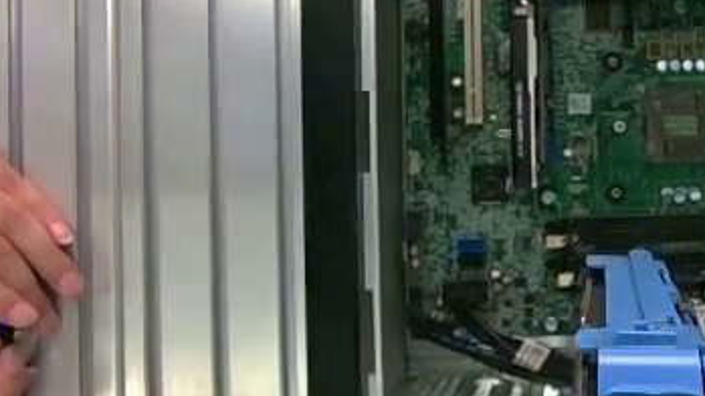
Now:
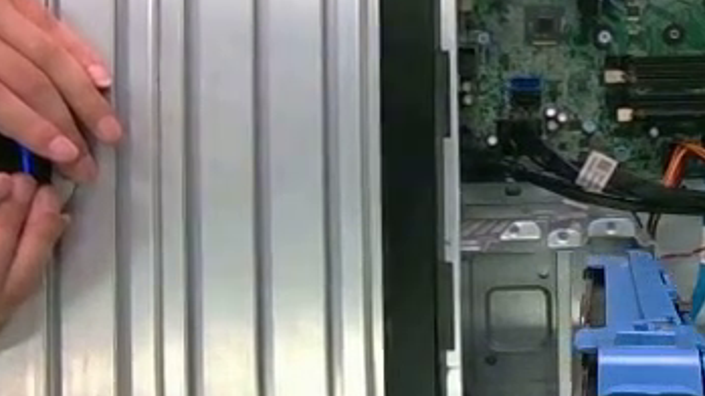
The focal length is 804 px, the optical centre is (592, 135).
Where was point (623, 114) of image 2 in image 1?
[564, 278]
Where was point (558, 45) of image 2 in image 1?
[504, 205]
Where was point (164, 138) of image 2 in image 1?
[125, 291]
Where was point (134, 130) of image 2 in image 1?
[96, 282]
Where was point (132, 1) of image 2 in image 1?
[93, 154]
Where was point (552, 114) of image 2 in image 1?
[497, 275]
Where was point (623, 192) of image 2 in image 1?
[560, 367]
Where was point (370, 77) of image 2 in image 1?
hidden
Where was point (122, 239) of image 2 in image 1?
[85, 388]
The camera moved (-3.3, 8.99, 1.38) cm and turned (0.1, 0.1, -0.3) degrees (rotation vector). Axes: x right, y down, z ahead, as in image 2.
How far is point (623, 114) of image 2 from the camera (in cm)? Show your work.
Match in image 1: (564, 278)
Lens distortion: small
With the camera's turn undone = (564, 278) rotated by (-0.1, -0.1, 0.3) degrees = (562, 279)
Disparity in y = 279 - 114 = 165 px
Pixels from centre = 279 - 135 = 144 px
Depth = (focal length · move down - pixels from centre · move ahead) / disparity = (804 · 8.99 - 144 · 1.38) / 165 = (7227.96 - 198.72) / 165 = 7029.24 / 165 = 42.6 cm
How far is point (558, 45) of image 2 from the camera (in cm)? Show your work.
Match in image 1: (504, 205)
Lens distortion: small
With the camera's turn undone = (504, 205) rotated by (-0.1, -0.1, 0.3) degrees = (502, 206)
Disparity in y = 206 - 45 = 161 px
Pixels from centre = 206 - 135 = 71 px
Depth = (focal length · move down - pixels from centre · move ahead) / disparity = (804 · 8.99 - 71 · 1.38) / 161 = (7227.96 - 97.98) / 161 = 7129.98 / 161 = 44.3 cm
